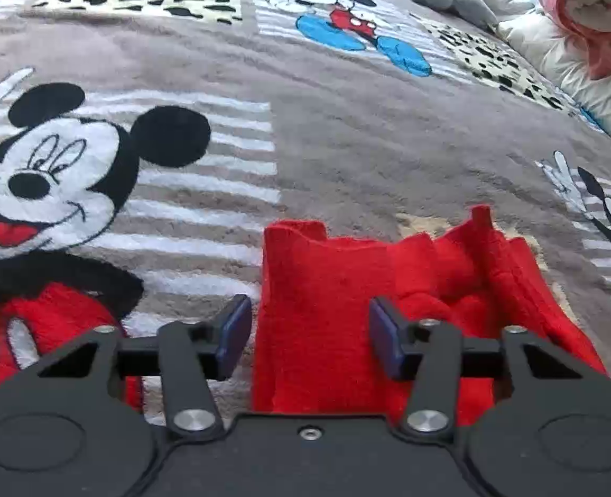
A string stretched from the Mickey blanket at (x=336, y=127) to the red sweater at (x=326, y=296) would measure 7.2 inches.
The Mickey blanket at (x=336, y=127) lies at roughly 11.7 inches from the camera.
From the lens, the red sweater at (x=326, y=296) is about 6.1 inches away.
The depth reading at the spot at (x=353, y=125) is 12.0 inches.
